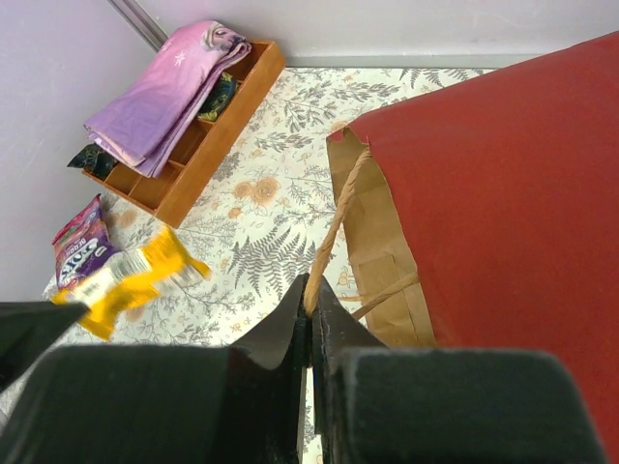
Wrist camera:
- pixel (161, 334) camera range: 52.7 cm
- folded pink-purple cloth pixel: (164, 87)
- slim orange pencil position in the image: no slim orange pencil in view
